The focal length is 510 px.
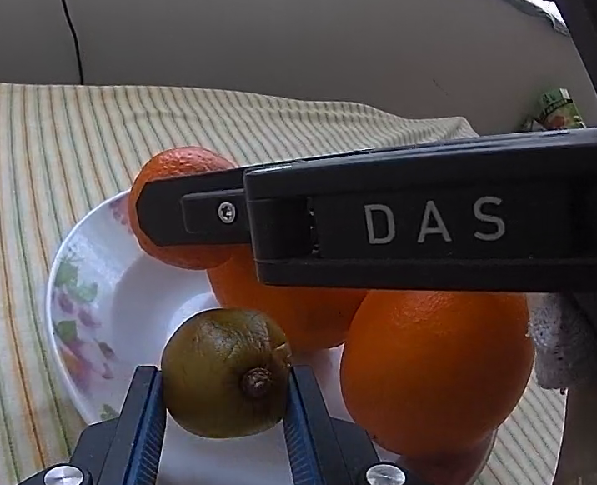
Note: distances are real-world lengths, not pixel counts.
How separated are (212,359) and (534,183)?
3.11 inches

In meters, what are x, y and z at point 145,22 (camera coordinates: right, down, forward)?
(-0.147, -0.221, 0.461)

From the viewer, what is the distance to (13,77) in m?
0.425

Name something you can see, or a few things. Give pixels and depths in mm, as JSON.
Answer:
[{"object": "flowered white plate", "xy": [102, 297], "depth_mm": 171}, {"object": "green-brown kiwi", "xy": [226, 382], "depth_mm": 108}]

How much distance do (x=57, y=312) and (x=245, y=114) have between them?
0.271 m

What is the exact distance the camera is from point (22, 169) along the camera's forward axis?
242 millimetres

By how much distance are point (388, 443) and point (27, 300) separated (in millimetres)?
146

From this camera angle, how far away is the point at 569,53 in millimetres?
790

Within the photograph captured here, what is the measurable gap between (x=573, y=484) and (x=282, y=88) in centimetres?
55.7

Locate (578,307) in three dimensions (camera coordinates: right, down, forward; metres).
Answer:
(0.057, 0.013, 0.092)

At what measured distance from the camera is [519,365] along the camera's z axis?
0.467ft

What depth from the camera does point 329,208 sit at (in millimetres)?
71

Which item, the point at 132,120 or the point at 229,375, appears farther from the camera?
the point at 132,120

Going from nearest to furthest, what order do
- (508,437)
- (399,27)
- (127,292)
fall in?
(127,292), (508,437), (399,27)

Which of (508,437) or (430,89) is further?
(430,89)

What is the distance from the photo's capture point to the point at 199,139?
0.330 meters

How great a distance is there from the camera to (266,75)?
569mm

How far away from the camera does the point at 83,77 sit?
47.2 centimetres
